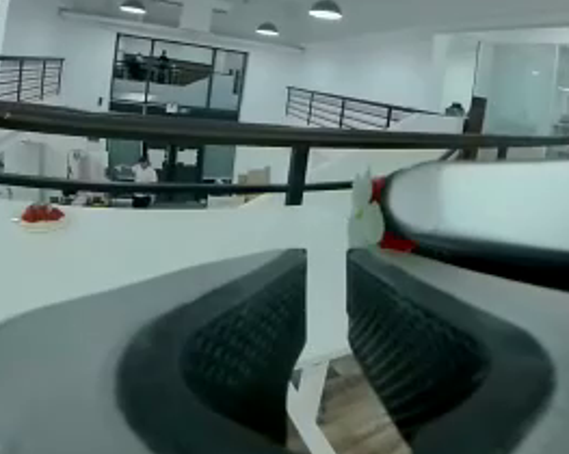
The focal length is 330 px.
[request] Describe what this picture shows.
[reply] A gripper reaches over a white surface with some red items on it, with a dark railing and a bright indoor space with large windows or glass doors behind.
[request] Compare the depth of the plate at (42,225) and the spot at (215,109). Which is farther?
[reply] The spot at (215,109) is the farther one.
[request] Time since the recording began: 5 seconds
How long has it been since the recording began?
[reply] It has been 5 seconds since the recording began.
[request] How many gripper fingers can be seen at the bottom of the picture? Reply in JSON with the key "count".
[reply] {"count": 2}
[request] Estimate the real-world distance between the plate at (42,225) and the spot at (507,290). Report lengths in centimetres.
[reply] It's about 97.2 centimetres.
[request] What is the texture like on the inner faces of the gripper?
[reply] They have a ridged, grid-like texture.
